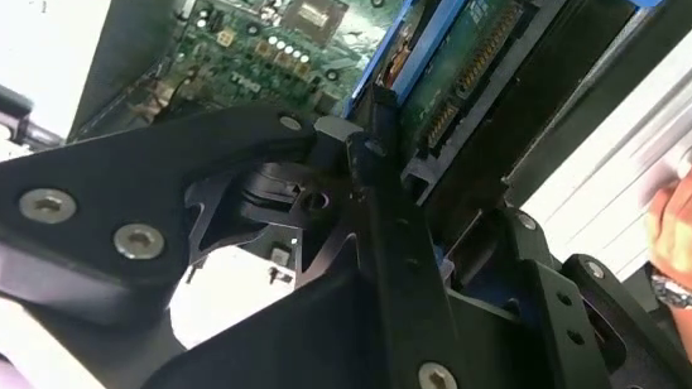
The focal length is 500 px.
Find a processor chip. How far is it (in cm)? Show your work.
Location: (315, 13)
Opposite edges: (290, 1), (337, 27)
Span in the image = √((337 − 290)² + (27 − 1)²) = 54 px
Real span ≈ 4.1 cm
Depth = focal length × real span ÷ span in the image = 500 × 4.1 ÷ 54 = 38.0 cm
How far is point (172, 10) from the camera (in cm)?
38.5
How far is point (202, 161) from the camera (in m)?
0.086
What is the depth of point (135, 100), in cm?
36.9
